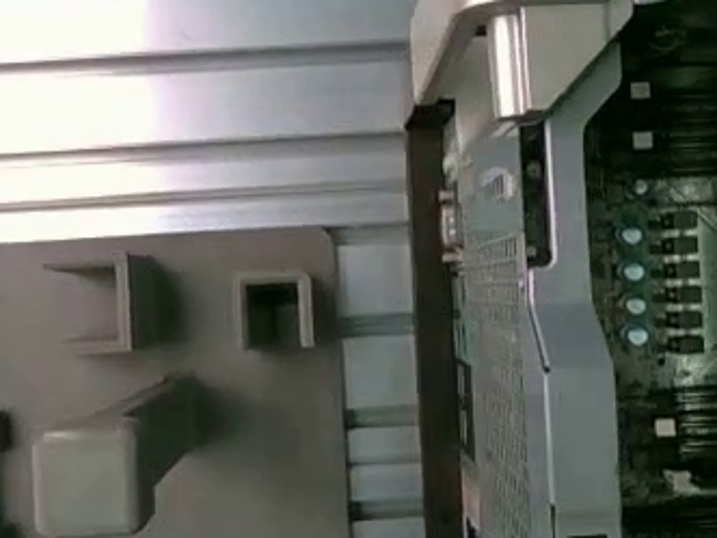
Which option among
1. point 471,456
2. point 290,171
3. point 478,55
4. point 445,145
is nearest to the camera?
point 478,55

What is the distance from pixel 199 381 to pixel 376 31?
0.170m

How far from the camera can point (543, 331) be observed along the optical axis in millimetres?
212

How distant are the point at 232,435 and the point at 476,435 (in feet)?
0.359

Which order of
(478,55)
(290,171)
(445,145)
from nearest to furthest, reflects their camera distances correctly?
1. (478,55)
2. (445,145)
3. (290,171)

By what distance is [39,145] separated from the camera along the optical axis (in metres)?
0.370

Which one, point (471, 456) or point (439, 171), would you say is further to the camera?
point (439, 171)

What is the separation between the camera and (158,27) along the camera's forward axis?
0.372 metres

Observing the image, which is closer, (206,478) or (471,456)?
(471,456)

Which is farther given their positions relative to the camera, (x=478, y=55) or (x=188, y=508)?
(x=188, y=508)

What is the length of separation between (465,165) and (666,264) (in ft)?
0.357

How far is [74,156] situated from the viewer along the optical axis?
37.1 cm

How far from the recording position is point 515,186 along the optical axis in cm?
22.2

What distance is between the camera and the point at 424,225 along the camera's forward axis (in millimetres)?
355

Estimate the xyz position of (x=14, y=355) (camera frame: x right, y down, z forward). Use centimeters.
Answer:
(-14.6, 3.7, 36.1)

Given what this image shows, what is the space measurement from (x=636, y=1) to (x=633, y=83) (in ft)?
0.462

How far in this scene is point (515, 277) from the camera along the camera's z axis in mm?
231

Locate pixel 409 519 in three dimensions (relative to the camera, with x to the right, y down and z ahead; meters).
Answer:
(0.022, 0.108, 0.370)

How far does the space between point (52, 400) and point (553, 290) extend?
0.235m

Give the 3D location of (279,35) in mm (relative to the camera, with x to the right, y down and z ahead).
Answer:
(-34, -102, 373)

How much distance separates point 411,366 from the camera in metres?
0.372

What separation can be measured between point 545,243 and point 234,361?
18.2cm

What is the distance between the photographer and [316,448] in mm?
365
